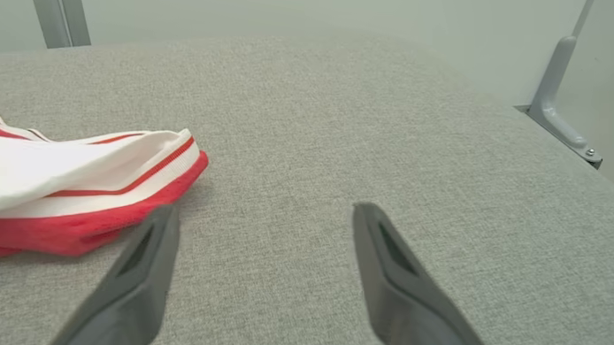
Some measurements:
more remote of the surface at (x=399, y=282) and the surface at (x=101, y=64): the surface at (x=101, y=64)
measured distance the surface at (x=399, y=282) to the surface at (x=156, y=192): 15.7 cm
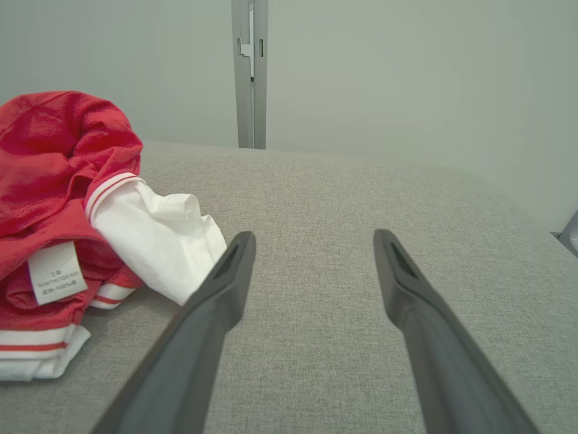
more remote of the surface at (x=356, y=146) and the surface at (x=40, y=150): the surface at (x=356, y=146)
measured distance the surface at (x=563, y=394) to the surface at (x=214, y=78): 75.3 cm
